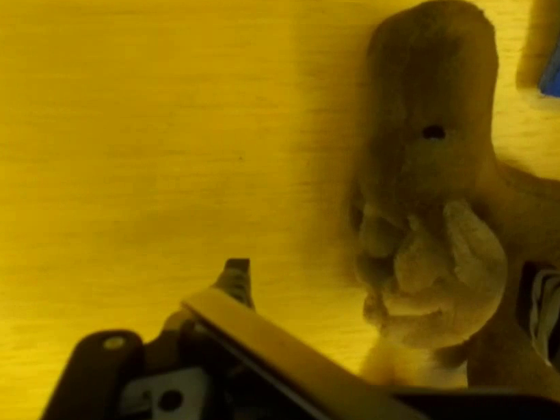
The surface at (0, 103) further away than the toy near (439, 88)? Yes.
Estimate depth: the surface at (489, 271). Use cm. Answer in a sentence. The estimated depth of the surface at (489, 271) from the camera is 14.5 centimetres.
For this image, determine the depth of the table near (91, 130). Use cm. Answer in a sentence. The camera sees the table near (91, 130) at a depth of 19.0 centimetres.
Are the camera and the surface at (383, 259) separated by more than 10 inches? No.
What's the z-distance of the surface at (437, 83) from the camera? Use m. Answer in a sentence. In camera coordinates, the surface at (437, 83) has a depth of 0.142 metres.
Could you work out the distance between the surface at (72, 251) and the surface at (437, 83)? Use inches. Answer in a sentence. The real-world distance between the surface at (72, 251) and the surface at (437, 83) is approximately 6.0 inches.
